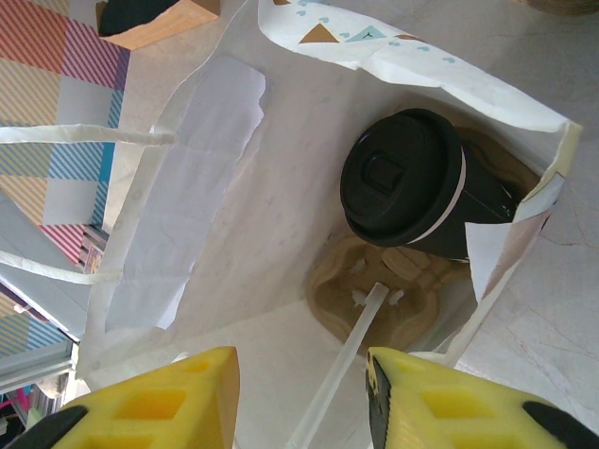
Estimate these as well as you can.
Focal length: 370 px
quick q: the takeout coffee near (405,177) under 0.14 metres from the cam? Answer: Nope
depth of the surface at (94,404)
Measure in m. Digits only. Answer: 0.064
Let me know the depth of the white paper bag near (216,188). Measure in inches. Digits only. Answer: 7.3
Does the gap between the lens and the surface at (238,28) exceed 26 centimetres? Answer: Nope
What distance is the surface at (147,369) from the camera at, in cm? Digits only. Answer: 21.0
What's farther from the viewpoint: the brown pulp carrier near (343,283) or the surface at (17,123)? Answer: surface at (17,123)
